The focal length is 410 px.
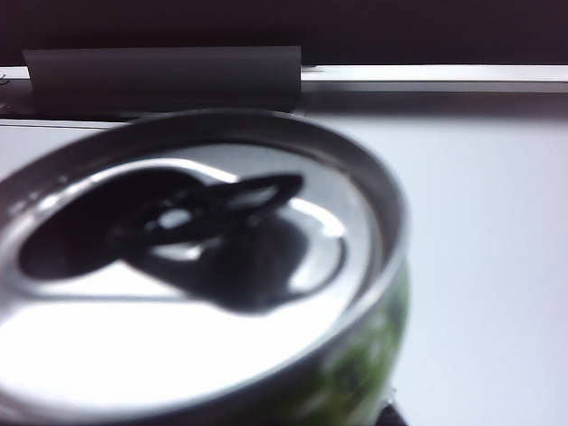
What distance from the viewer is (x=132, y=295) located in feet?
0.785

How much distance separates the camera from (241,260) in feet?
0.841

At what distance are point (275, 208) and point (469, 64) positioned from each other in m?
0.308

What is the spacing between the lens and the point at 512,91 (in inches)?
17.73

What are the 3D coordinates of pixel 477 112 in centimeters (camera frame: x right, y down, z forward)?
(19.2, -9.9, 40.9)

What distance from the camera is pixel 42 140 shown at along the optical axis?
434 mm

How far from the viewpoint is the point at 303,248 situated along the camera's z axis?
262 millimetres

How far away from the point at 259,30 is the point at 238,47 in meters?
0.033

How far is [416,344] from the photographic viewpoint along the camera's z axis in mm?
196

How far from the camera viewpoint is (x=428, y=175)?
0.320 metres

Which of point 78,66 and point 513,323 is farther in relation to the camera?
point 78,66

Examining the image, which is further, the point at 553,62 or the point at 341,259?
the point at 553,62

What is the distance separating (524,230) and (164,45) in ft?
1.459

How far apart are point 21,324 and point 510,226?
0.292 meters

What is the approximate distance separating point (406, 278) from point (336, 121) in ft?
0.753

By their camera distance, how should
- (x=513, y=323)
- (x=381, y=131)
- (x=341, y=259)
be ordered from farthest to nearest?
(x=381, y=131)
(x=341, y=259)
(x=513, y=323)

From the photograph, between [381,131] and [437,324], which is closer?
[437,324]

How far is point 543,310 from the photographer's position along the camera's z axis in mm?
207

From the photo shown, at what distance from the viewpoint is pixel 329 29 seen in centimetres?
45.4

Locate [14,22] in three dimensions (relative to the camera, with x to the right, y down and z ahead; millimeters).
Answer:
(-350, -248, 535)

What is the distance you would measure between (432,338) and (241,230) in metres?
0.137

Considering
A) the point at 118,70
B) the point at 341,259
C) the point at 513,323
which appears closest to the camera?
the point at 513,323

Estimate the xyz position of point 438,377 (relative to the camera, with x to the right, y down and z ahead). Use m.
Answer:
(0.068, 0.072, 0.181)
